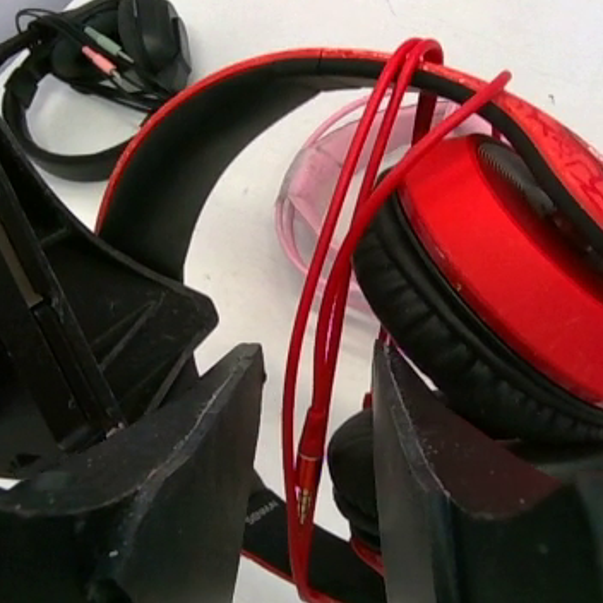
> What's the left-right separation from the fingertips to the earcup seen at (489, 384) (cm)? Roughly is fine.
4 cm right to line up with the earcup seen at (489, 384).
